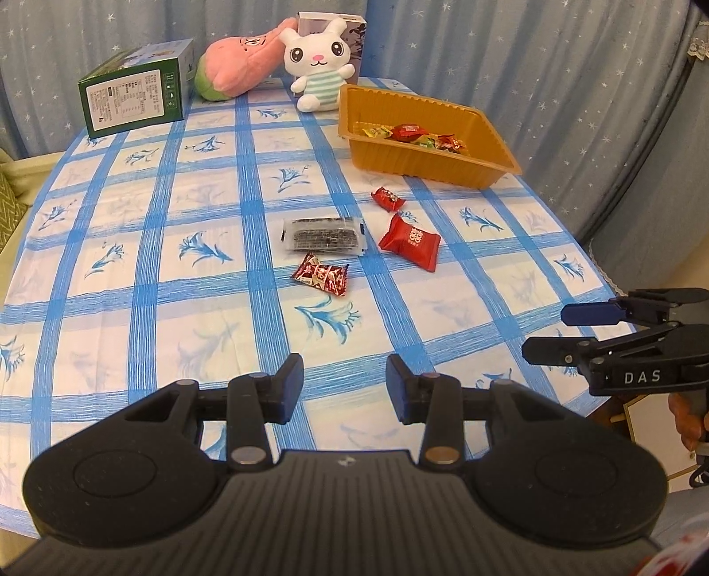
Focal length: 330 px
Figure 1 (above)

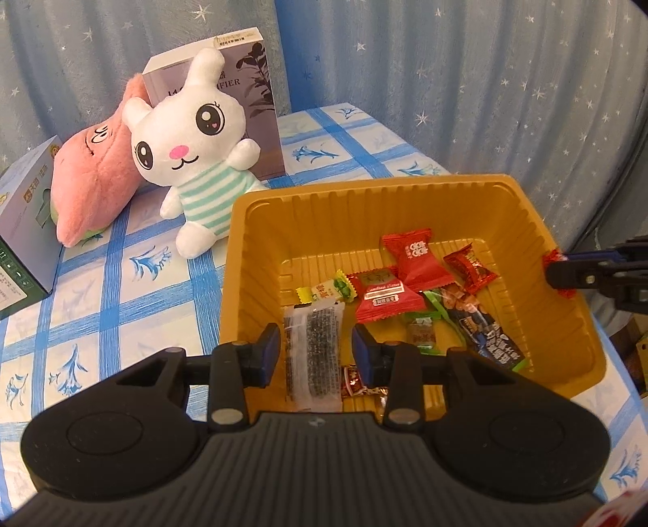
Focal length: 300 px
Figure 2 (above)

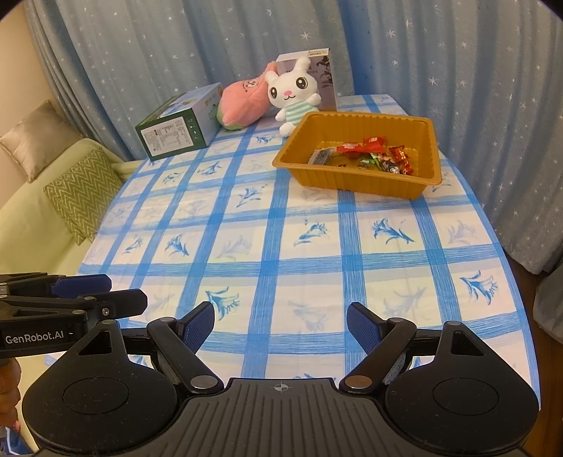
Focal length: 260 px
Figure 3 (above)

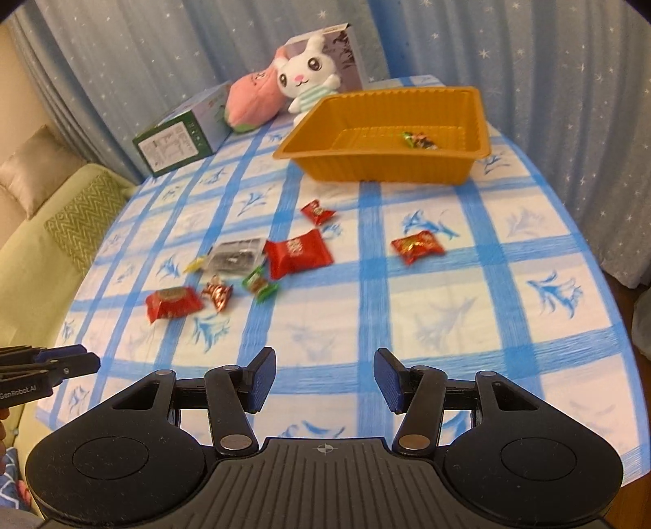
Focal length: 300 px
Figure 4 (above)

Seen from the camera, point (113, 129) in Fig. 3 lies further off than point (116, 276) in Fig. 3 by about 79 cm.
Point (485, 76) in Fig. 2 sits 45 cm from the camera.
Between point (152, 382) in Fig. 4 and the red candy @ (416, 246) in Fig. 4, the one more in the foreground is point (152, 382) in Fig. 4.
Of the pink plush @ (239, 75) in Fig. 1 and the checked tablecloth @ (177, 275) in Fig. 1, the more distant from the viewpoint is the pink plush.
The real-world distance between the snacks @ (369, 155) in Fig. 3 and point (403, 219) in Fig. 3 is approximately 16 cm.
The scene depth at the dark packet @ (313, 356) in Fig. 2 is 20 cm.
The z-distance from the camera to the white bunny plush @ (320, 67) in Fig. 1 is 51 cm.
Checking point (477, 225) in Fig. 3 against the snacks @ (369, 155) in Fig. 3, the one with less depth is point (477, 225) in Fig. 3.
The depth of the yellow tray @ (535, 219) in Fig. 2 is 22 cm.
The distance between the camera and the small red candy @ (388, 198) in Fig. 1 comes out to 40 cm.
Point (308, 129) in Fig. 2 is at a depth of 47 cm.
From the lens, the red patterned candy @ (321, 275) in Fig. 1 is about 32 cm away.
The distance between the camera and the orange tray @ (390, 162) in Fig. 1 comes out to 44 cm.
